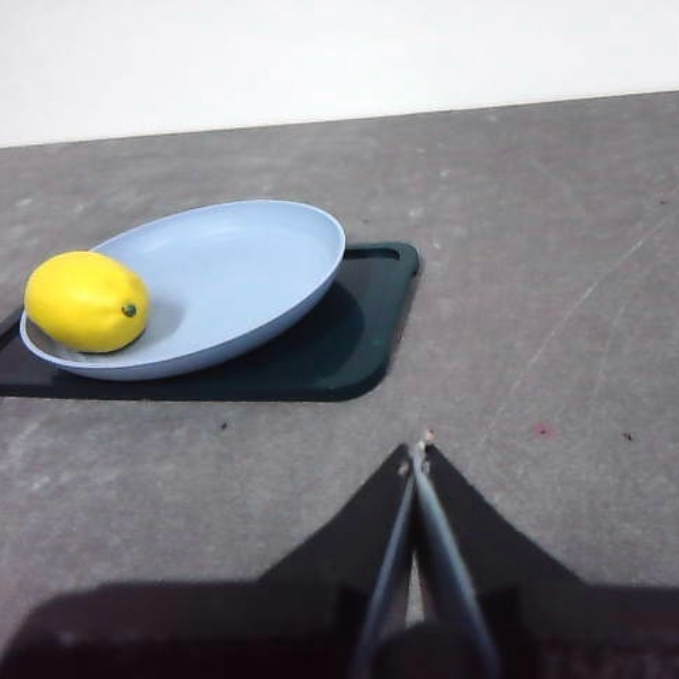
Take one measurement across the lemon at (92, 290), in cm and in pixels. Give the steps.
Real span ≈ 5.6 cm
Edges: (65, 346), (109, 257)
Span in pixels = √((109 − 65)² + (346 − 257)²) = 99 px
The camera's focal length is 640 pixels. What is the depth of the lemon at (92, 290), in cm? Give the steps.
Distance = focal length × real span ÷ span in pixels = 640 × 5.6 ÷ 99 = 36.2 cm
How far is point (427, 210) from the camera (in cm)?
51.9
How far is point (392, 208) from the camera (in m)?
0.53
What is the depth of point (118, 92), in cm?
78.2
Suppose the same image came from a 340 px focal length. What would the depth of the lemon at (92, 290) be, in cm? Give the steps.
Distance = focal length × real span ÷ span in pixels = 340 × 5.6 ÷ 99 = 19.2 cm
